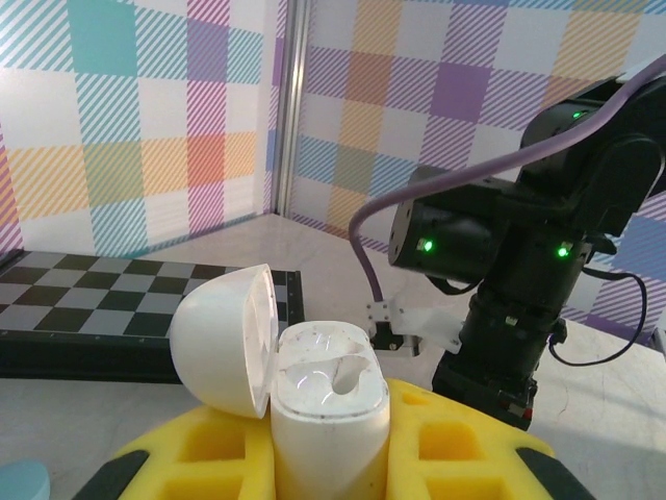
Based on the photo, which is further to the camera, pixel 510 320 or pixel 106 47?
pixel 106 47

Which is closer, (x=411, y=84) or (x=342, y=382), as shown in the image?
(x=342, y=382)

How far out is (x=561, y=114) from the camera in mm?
252

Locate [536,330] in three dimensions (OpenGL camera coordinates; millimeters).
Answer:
(139, -53, -270)

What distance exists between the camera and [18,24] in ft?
1.447

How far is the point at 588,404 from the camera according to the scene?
0.449 meters

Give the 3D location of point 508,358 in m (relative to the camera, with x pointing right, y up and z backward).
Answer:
(0.124, -0.074, -0.279)

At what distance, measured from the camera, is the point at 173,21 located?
59.2cm

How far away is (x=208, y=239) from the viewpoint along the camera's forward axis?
721 mm

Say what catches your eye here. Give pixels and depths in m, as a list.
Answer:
- white charging case (332, 410): 0.060 m

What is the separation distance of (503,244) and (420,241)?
0.205ft

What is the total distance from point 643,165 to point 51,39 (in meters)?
0.586

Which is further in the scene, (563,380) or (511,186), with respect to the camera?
(563,380)

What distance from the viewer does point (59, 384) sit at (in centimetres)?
37.5

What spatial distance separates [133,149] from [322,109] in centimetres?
39.3

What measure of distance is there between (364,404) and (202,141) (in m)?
0.719

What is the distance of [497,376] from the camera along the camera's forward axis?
282mm

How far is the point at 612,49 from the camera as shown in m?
0.579
